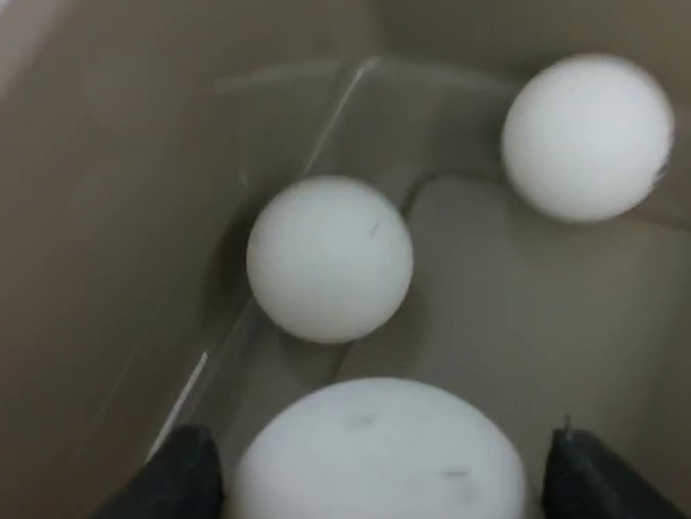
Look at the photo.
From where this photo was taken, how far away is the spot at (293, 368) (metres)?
0.247
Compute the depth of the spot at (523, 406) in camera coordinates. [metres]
0.229
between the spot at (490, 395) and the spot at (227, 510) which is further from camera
spot at (490, 395)
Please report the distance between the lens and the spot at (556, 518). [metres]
0.109
